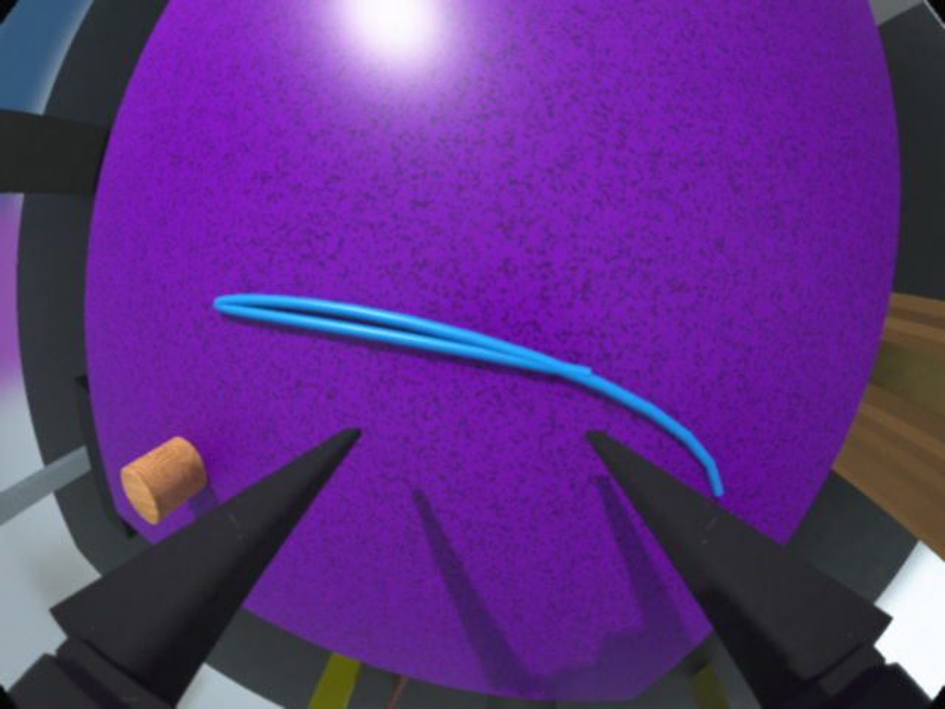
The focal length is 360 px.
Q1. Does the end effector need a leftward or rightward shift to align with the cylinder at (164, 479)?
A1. left

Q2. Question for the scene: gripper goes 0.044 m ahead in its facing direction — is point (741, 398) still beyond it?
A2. no

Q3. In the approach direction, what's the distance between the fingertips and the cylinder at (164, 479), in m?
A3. 0.016 m

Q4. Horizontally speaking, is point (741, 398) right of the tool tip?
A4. yes

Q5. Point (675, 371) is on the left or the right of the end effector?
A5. right

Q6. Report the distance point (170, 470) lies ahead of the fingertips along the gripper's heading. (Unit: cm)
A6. 2.4 cm

